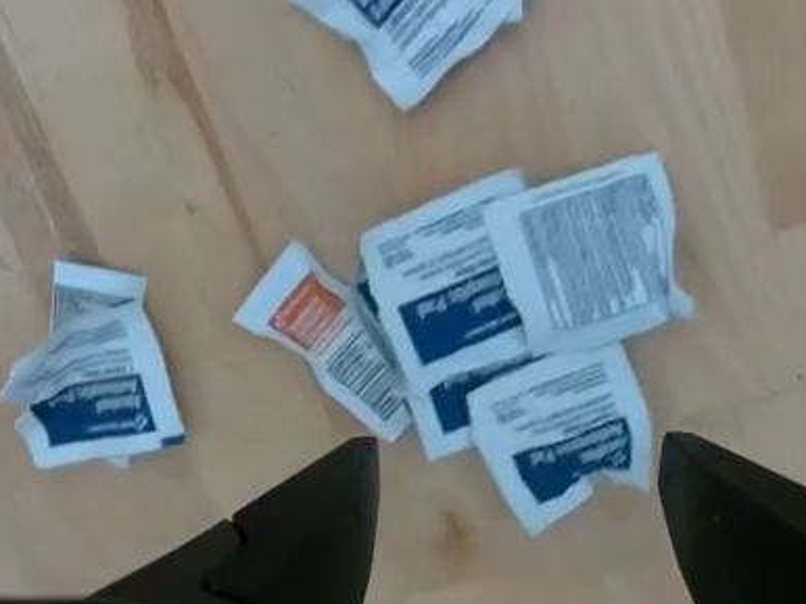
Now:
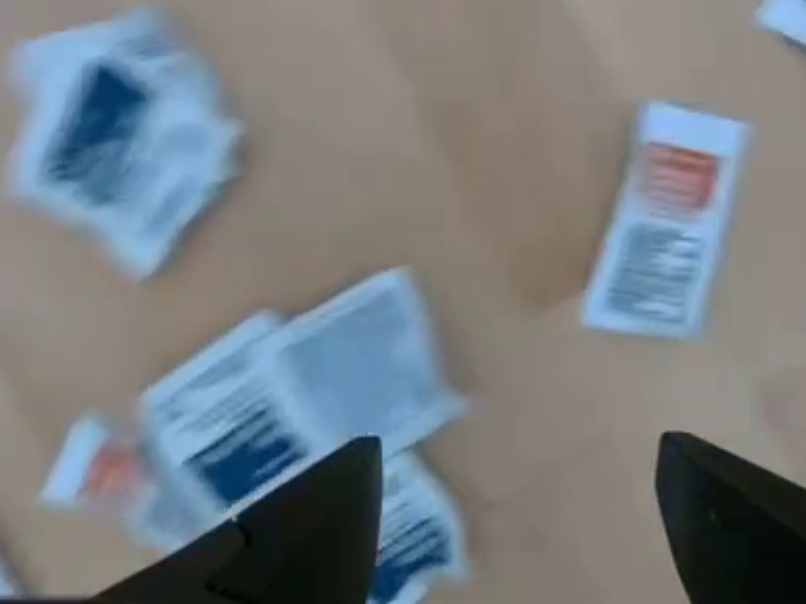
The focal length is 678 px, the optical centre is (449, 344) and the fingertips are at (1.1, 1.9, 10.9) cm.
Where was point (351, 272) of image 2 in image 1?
[611, 147]
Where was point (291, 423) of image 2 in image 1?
[509, 290]
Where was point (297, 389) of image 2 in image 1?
[526, 257]
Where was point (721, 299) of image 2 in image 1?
out of view
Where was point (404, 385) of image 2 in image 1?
[632, 275]
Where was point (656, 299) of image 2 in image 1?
out of view
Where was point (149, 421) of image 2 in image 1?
[372, 257]
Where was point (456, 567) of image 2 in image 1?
[633, 475]
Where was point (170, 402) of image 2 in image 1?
[398, 242]
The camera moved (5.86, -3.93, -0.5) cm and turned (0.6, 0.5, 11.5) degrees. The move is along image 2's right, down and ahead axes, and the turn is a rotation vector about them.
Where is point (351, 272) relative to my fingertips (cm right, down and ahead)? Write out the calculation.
Same point in image 1: (611, 147)
Lens distortion: small
Corrected for the turn = (611, 147) rotated by (-0.6, -0.5, -11.5) degrees = (563, 127)
Shift in x = 563 - 351 = 212 px
Pixels from centre = 563 - 449 = 114 px
Depth = (focal length * move right - pixels from centre * move ahead) / shift = (678 * 5.86 - 114 * (-0.5)) / 212 = (3973.08 - (-57)) / 212 = 4030.08 / 212 = 19.0 cm
Right of the camera = (x - centre x) * depth / focal length = (351 - 449) * 19.0 / 678 = -2.7 cm
Down from the camera = (y - centre y) * depth / focal length = (272 - 344) * 19.0 / 678 = -2.0 cm
From the fingertips = (right, down, depth) - fingertips = (-2.7, -2.0, 19.0) - (1.1, 1.9, 10.9) = (-3.8, -3.9, 8.1) cm
Is that point where the fingertips would close? no
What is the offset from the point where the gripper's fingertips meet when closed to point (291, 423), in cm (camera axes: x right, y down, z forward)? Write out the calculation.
Same point in image 1: (509, 290)
Lens distortion: small
Corrected for the turn = (509, 290) rotated by (-0.6, -0.5, -11.5) degrees = (492, 287)
Shift in x = 492 - 291 = 201 px
Pixels from centre = 492 - 449 = 43 px
Depth = (focal length * move right - pixels from centre * move ahead) / shift = (678 * 5.86 - 43 * (-0.5)) / 201 = (3973.08 - (-21.5)) / 201 = 3994.58 / 201 = 19.9 cm
Right of the camera = (x - centre x) * depth / focal length = (291 - 449) * 19.9 / 678 = -4.6 cm
Down from the camera = (y - centre y) * depth / focal length = (423 - 344) * 19.9 / 678 = 2.3 cm
From the fingertips = (right, down, depth) - fingertips = (-4.6, 2.3, 19.9) - (1.1, 1.9, 10.9) = (-5.7, 0.4, 9.0) cm
Is that point where the fingertips would close? no
